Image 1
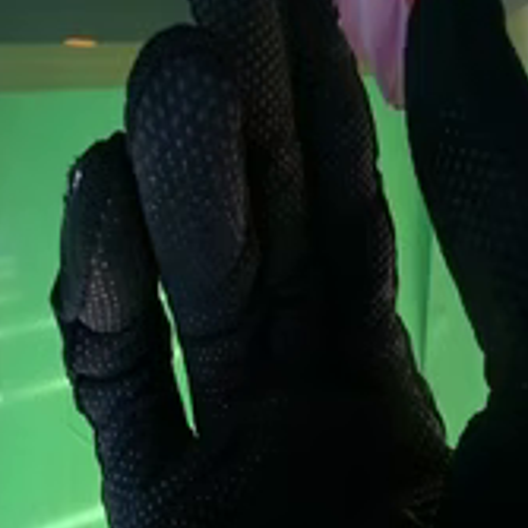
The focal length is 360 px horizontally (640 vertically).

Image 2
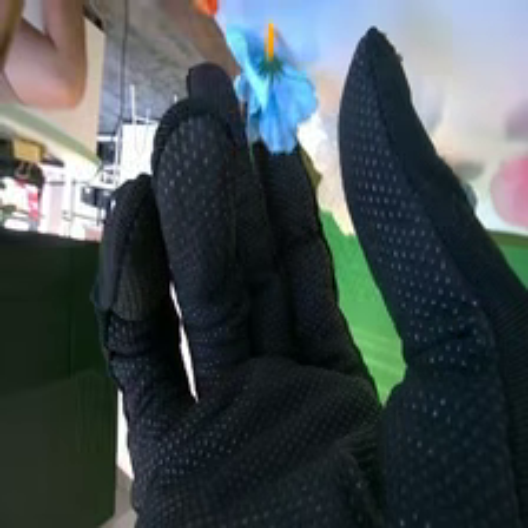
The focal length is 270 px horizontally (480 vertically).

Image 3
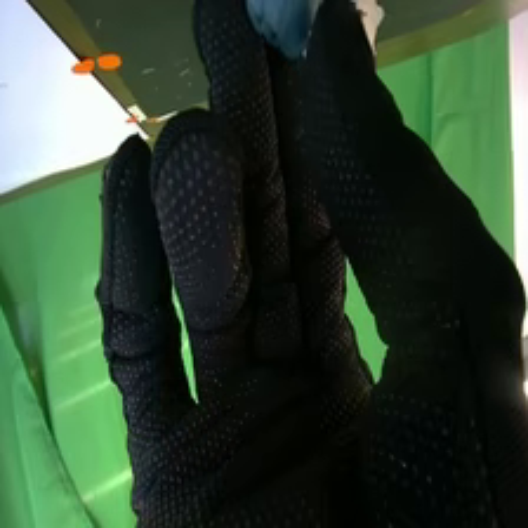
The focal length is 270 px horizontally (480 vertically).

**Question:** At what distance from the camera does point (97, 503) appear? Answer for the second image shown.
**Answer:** Around 55.8 cm.

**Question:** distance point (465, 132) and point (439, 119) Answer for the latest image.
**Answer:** Around 9.9 cm.

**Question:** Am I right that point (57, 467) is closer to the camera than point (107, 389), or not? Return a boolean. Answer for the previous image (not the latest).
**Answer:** True

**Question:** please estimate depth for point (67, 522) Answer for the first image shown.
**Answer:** Around 69.4 cm.

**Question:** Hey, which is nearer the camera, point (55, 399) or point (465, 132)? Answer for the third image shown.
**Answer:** Point (55, 399).

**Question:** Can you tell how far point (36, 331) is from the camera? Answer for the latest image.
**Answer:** Around 70.3 cm.

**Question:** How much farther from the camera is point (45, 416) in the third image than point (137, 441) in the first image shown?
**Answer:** 62.1 cm.

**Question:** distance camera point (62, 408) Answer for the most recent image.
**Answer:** Around 72.8 cm.

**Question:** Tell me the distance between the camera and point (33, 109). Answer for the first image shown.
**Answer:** Around 65.0 cm.

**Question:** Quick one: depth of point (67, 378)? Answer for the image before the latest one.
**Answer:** Around 49.3 cm.

